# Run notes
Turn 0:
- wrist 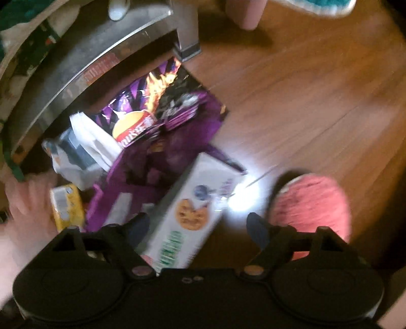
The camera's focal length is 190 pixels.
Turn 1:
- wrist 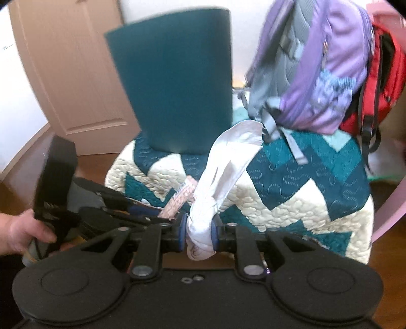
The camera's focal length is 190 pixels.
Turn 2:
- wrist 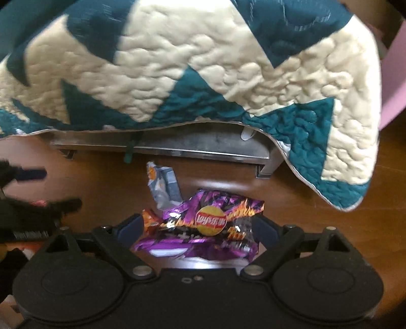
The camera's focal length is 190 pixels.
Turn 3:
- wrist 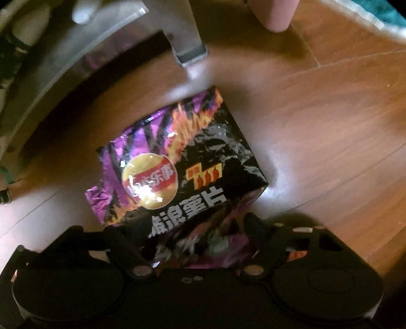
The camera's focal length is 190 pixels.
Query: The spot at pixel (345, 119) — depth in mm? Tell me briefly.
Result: Looks like 174 millimetres.
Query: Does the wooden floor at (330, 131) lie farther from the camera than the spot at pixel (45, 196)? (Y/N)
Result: N
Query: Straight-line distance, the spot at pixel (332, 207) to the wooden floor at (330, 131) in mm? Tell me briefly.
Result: Roughly 93 millimetres.
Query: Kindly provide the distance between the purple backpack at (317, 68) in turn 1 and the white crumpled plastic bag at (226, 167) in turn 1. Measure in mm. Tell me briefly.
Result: ~330 millimetres
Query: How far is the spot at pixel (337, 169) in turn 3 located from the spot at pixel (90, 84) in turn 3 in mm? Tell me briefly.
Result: I get 347 millimetres.
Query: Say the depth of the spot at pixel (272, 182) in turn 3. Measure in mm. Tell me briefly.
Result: Roughly 200 millimetres.
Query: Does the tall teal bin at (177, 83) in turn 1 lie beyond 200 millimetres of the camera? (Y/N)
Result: Y
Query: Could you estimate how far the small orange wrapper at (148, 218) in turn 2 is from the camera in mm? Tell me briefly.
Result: The camera is 393 millimetres from the small orange wrapper at (148, 218) in turn 2.
